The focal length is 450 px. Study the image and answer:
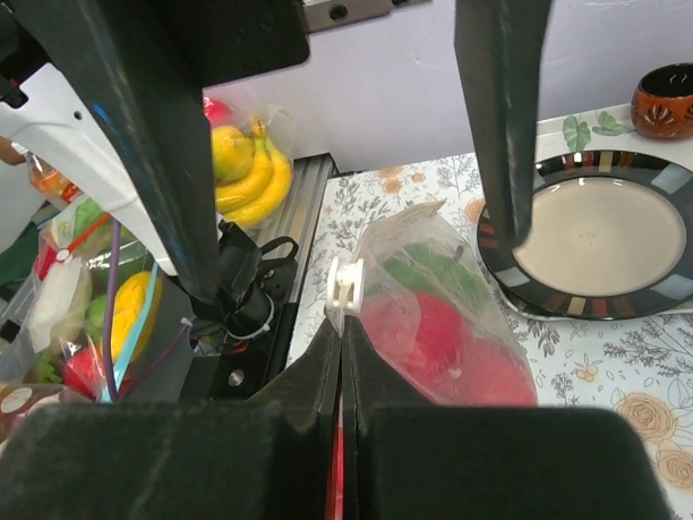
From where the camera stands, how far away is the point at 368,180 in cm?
66.1

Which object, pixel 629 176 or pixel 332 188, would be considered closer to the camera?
pixel 629 176

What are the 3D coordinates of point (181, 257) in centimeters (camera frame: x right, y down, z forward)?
(-4.1, -0.1, 11.1)

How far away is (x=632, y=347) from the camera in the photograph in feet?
1.267

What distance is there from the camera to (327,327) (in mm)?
130

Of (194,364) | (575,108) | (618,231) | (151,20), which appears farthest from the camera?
(575,108)

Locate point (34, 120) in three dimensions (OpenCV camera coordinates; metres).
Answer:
(-0.218, -0.097, 0.310)

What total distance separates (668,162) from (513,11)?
478 mm

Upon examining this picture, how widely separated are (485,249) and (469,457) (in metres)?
0.463

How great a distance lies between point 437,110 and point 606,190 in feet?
0.831

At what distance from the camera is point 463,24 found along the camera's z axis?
0.111 metres

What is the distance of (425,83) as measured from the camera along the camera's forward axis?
1.973 ft

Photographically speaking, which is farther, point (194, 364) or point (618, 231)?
point (194, 364)

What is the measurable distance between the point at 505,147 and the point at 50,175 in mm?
786

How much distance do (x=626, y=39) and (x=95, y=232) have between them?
27.19 inches

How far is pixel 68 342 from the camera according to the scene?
501 mm

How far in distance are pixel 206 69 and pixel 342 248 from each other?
44.3 centimetres

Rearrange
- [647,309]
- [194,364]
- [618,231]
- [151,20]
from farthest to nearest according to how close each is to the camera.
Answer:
[194,364] > [618,231] > [647,309] > [151,20]

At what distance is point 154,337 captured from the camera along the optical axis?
52.7 cm

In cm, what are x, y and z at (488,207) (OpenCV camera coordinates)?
(3.7, -1.4, 11.6)

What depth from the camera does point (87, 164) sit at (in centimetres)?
33.5

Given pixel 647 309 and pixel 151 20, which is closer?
pixel 151 20

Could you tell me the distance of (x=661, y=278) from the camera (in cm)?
39.3
